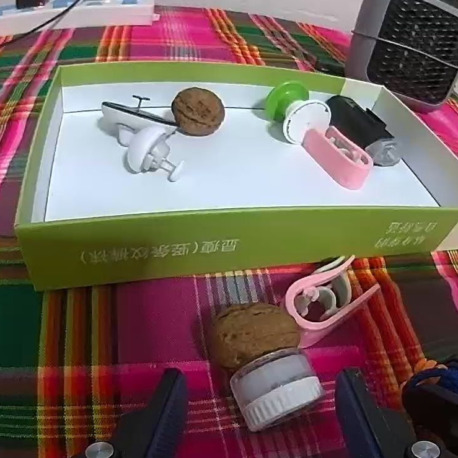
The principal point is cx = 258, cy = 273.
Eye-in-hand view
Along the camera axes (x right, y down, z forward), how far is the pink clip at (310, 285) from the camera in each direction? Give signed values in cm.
(1.9, 0.2, 14.7)
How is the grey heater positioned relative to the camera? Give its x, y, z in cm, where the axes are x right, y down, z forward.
(13.7, -21.7, 27.9)
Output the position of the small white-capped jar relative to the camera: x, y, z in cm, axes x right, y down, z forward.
(0.5, 3.1, 11.0)
